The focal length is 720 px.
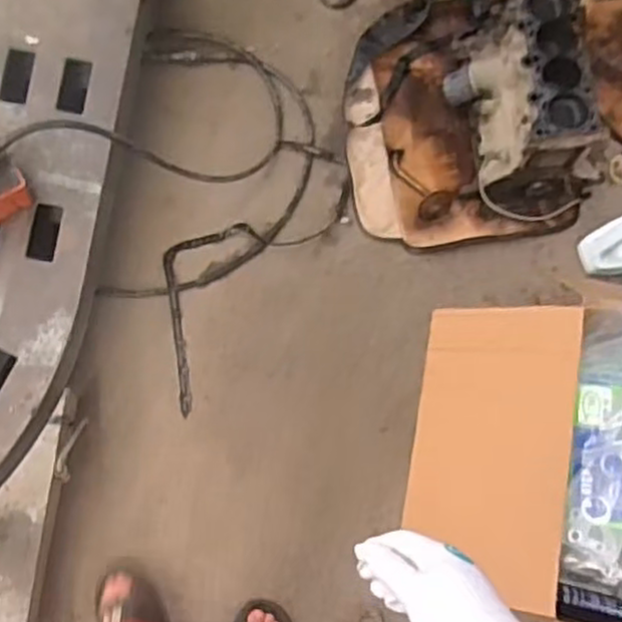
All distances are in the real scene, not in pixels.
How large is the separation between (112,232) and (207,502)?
0.552 metres

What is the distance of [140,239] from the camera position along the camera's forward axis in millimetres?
1425

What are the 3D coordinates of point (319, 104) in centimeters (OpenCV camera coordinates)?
(1.2, -43.8, 162.7)

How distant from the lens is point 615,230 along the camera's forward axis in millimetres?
1529

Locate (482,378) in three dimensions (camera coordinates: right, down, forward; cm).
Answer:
(26.5, 11.0, 117.1)

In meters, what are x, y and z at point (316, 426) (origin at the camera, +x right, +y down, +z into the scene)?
(0.009, 0.232, 1.426)

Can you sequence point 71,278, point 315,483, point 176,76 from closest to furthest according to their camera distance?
1. point 71,278
2. point 315,483
3. point 176,76

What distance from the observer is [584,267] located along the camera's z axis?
160.2 cm

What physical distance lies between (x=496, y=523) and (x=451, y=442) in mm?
140

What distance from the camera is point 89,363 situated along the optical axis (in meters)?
1.389

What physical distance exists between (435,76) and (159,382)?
0.888 metres

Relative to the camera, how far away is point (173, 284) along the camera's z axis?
1.463 meters

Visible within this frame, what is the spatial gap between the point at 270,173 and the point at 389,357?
0.461 metres

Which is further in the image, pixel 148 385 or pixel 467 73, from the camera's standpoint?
pixel 467 73

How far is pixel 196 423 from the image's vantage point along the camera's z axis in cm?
141.0

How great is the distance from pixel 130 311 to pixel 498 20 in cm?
93.9

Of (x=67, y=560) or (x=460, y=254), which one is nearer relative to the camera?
(x=67, y=560)

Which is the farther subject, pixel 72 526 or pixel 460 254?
pixel 460 254

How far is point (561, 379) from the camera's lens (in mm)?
1135

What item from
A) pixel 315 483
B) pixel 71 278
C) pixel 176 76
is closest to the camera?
pixel 71 278

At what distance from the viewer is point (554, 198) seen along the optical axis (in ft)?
5.310

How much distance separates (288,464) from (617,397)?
0.587 meters

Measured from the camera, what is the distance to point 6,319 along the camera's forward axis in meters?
1.226
